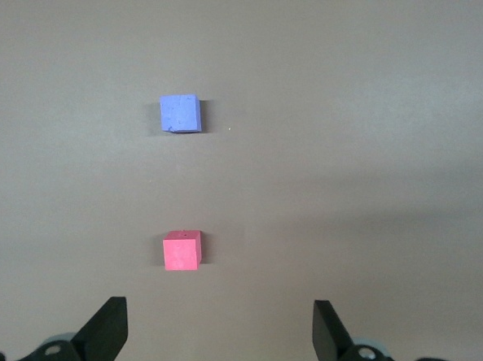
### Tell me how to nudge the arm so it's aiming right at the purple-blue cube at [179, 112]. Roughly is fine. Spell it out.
left by nine centimetres and up by seventeen centimetres

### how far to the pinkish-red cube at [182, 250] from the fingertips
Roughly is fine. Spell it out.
forty-two centimetres

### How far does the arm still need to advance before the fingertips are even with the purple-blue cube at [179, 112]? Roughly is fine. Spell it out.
thirty-nine centimetres

